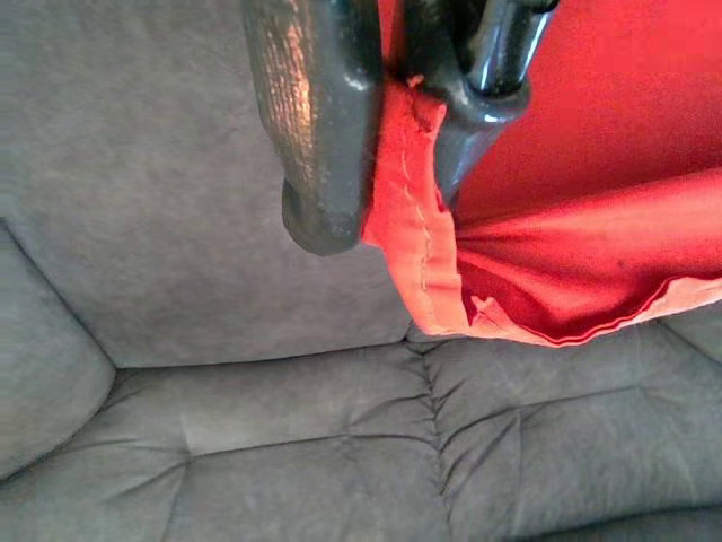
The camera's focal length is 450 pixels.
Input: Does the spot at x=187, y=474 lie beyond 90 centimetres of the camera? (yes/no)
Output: No.
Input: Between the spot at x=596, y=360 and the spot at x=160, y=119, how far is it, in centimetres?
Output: It comes to 77.3 centimetres.
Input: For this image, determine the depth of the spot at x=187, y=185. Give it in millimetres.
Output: The depth is 409 millimetres.
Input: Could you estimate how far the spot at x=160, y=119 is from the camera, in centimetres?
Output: I'd say 36.8 centimetres.
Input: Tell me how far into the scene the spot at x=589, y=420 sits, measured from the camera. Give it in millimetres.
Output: Roughly 754 millimetres.
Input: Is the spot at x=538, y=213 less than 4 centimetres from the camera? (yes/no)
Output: No.
